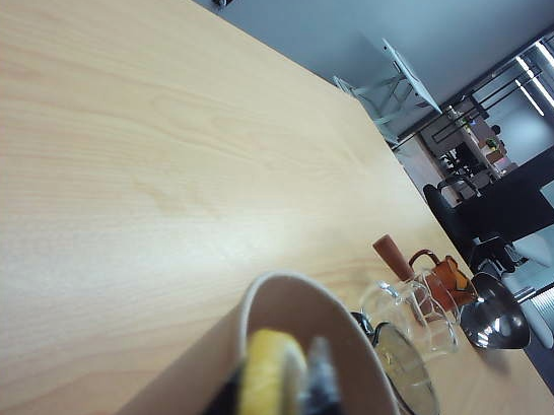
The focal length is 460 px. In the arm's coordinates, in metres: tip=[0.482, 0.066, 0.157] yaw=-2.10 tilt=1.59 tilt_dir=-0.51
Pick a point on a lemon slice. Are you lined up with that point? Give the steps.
Lemon slice: pixel (272, 383)
Going straight down, the gripper lands at: (280, 376)
Offset right in the picture: about -0.004 m
Offset up in the picture: about -0.006 m
Picture right, in the arm's axes = (cos(yaw), sin(yaw)) = (cos(-2.10), sin(-2.10)) = (-0.505, -0.863)
Picture up, in the arm's axes = (-sin(yaw), cos(yaw)) = (0.863, -0.505)
Move = offset right * picture right + offset up * picture up = -0.004 * (-0.505, -0.863) + (-0.006) * (0.863, -0.505) = (-0.003, 0.006) m
Goal = tip + move = (0.482, 0.066) + (-0.003, 0.006) = (0.479, 0.072) m
Length of the move = sqrt((-0.003)^2 + 0.006^2) = 0.007 m
Lined up (within 0.02 m)? 0.007 < 0.02, so yes
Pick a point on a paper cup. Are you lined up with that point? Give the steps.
Paper cup: pixel (283, 301)
Going straight down, the gripper lands at: (280, 376)
Offset right in the picture: about 0.014 m
Offset up in the picture: about 0.052 m
Picture right, in the arm's axes = (cos(yaw), sin(yaw)) = (cos(-2.10), sin(-2.10)) = (-0.505, -0.863)
Picture up, in the arm's axes = (-sin(yaw), cos(yaw)) = (0.863, -0.505)
Move = offset right * picture right + offset up * picture up = 0.014 * (-0.505, -0.863) + 0.052 * (0.863, -0.505) = (0.038, -0.038) m
Goal = tip + move = (0.482, 0.066) + (0.038, -0.038) = (0.520, 0.028) m
Length of the move = sqrt(0.038^2 + (-0.038)^2) = 0.054 m
Lined up (within 0.02 m)? 0.054 >= 0.02, so no
